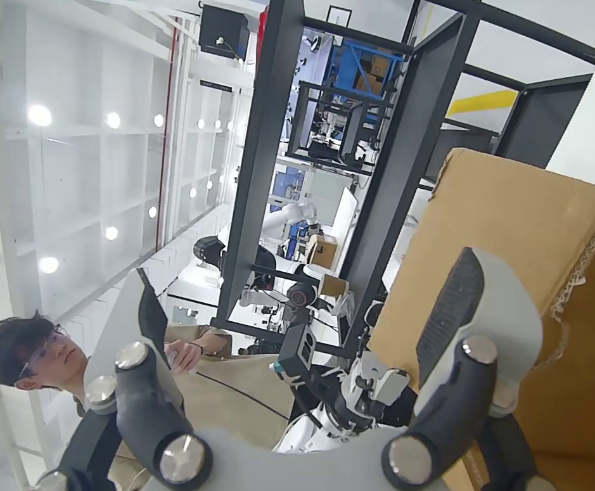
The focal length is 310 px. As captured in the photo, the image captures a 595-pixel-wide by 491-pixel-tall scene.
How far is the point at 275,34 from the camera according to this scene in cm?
51.8

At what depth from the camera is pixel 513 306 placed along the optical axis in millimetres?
77

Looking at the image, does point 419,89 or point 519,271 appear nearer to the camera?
point 519,271

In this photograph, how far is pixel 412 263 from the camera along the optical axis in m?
0.261

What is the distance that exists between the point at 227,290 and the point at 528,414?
60.7cm

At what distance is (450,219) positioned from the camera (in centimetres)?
23.2

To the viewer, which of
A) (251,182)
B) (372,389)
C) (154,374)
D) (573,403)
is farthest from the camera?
(251,182)

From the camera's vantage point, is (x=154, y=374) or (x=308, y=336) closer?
(x=154, y=374)

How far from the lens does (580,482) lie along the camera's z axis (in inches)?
8.99

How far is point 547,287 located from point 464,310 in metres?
0.174

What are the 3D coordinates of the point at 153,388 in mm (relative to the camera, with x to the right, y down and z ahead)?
(-34, 33, 73)

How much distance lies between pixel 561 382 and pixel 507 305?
0.228 metres

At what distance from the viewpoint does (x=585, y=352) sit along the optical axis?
208 mm

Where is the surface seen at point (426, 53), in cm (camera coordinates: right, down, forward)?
(30.5, -45.4, 67.7)

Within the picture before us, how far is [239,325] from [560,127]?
912 millimetres

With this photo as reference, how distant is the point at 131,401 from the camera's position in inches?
2.79

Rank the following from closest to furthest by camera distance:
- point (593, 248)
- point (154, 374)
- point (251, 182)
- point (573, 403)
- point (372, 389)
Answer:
1. point (154, 374)
2. point (593, 248)
3. point (573, 403)
4. point (372, 389)
5. point (251, 182)

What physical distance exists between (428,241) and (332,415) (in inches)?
10.46

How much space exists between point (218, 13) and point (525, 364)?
3.839m

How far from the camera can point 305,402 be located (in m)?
0.413

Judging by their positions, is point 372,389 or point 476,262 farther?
point 372,389

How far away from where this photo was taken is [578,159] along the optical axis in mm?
365

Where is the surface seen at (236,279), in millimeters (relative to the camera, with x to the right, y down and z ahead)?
(-149, 84, 754)
